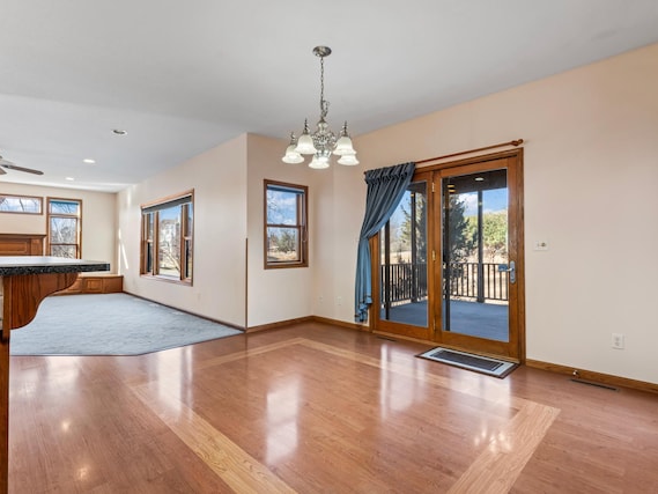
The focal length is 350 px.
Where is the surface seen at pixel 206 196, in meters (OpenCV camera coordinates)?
(-2.00, -0.83, 5.76)

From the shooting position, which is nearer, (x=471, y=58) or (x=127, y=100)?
(x=471, y=58)

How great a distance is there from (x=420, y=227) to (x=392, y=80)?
178 cm

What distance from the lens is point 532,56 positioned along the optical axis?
3008 millimetres

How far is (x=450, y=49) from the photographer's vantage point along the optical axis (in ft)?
9.51

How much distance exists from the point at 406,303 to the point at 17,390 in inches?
157

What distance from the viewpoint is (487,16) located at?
8.19ft

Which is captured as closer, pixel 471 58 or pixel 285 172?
pixel 471 58

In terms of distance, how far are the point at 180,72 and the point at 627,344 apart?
4601mm

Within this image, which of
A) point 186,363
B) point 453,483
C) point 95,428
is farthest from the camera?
point 186,363

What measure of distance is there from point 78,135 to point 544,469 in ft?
20.9

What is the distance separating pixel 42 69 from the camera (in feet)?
10.5

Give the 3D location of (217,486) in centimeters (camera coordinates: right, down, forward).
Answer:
(-55, 119, 175)

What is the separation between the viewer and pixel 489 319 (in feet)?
12.5

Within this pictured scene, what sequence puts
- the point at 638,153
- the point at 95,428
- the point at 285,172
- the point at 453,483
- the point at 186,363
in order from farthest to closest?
1. the point at 285,172
2. the point at 186,363
3. the point at 638,153
4. the point at 95,428
5. the point at 453,483

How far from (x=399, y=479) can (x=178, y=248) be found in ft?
20.5

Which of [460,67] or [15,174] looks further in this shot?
[15,174]

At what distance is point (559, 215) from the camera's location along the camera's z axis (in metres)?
3.31

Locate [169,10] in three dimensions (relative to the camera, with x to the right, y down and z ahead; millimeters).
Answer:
(-1094, -1619, 2416)

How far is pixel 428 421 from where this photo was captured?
238 centimetres

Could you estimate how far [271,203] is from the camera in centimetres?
531

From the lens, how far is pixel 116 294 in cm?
879

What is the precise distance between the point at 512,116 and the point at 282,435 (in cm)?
364
